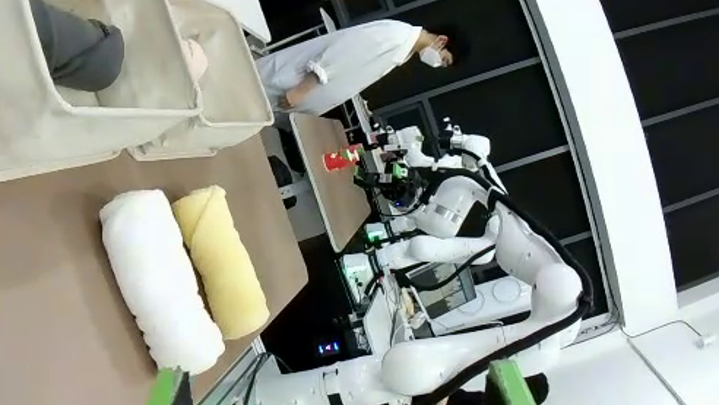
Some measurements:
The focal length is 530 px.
In which direction, left or right, would the dark grey towel @ (85,50) need to slide to be horizontally centred in this wrist-camera image?
right
Horizontal centring check: should the white terry towel @ (143,240) move left or right, with the camera held still?
right
The dark grey towel @ (85,50) stays where it is. Does the white terry towel @ (143,240) need to move up or down in the image to get there?
up
